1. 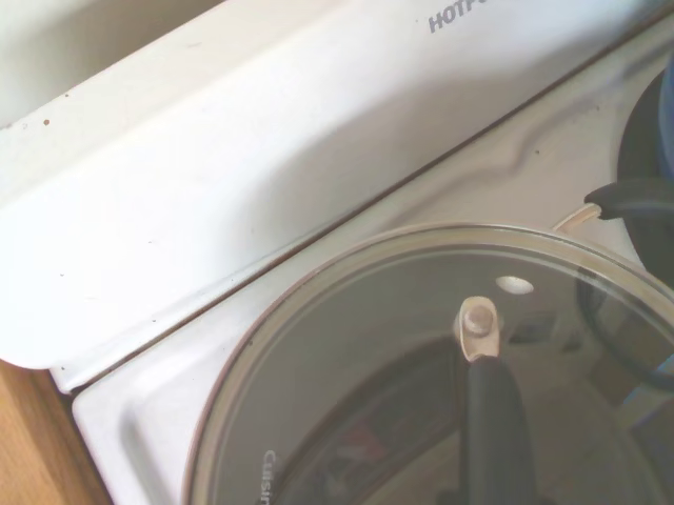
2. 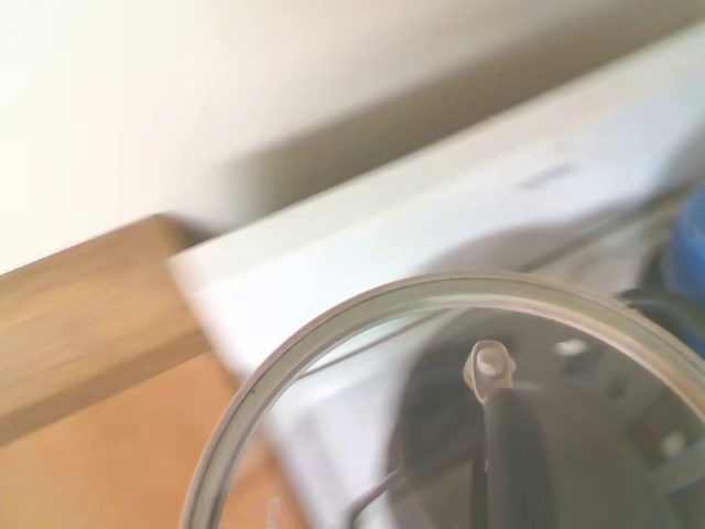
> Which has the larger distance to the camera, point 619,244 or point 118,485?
point 619,244
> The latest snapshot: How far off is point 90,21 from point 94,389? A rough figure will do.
roughly 242 millimetres
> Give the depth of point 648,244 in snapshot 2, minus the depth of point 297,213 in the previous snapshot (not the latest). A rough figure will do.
225 millimetres
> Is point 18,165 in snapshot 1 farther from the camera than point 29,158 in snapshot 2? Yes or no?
no
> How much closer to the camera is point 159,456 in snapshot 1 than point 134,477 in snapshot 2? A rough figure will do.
126 millimetres
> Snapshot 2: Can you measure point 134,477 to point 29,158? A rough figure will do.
roughly 227 millimetres
